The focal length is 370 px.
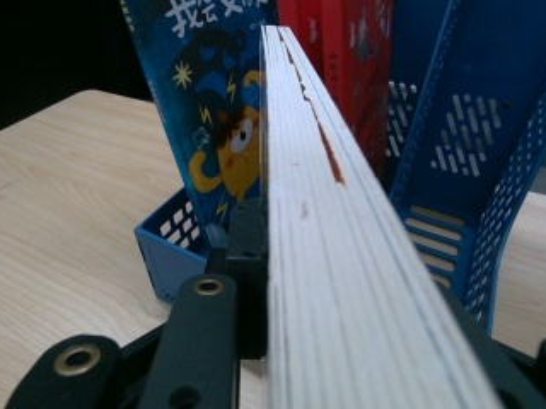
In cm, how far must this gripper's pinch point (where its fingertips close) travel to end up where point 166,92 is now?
17.0

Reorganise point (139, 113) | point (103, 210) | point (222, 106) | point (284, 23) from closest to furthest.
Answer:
point (284, 23) → point (222, 106) → point (103, 210) → point (139, 113)

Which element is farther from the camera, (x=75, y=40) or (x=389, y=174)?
(x=75, y=40)

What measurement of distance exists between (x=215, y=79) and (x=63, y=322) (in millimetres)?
251

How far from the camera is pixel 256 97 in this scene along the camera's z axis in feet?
1.067

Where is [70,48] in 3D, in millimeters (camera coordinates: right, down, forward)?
(-880, -680, 1563)

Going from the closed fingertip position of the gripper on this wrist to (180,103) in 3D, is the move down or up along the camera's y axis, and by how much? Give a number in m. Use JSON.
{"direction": "up", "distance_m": 0.079}

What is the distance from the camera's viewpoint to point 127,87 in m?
1.639

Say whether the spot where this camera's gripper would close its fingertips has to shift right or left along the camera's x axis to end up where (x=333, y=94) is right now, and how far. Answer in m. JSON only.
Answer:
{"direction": "right", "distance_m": 0.030}

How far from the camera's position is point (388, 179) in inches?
17.45

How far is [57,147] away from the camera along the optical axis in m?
0.545

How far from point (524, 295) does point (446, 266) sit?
0.226ft

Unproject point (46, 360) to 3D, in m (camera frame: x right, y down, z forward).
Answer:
(-0.039, 0.027, 0.061)

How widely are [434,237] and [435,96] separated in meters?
0.144

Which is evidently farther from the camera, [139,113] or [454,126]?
[139,113]

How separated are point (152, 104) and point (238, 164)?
15.98 inches

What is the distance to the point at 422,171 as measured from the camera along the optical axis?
16.56 inches

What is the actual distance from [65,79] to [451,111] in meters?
1.728

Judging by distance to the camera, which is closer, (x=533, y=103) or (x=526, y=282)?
(x=533, y=103)

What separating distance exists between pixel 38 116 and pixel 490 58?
2.182ft

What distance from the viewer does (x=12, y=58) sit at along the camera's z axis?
4.616 feet

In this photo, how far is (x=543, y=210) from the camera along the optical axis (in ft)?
1.440

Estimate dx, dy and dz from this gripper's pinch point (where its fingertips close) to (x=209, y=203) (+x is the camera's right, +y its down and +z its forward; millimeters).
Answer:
(-56, -9, 184)

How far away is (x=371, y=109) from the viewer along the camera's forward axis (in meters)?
0.295

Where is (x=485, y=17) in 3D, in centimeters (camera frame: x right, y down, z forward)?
(17.7, -15.6, 31.4)

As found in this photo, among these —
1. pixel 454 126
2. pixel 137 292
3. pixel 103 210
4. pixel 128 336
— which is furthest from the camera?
pixel 103 210

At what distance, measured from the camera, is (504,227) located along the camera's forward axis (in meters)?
0.273
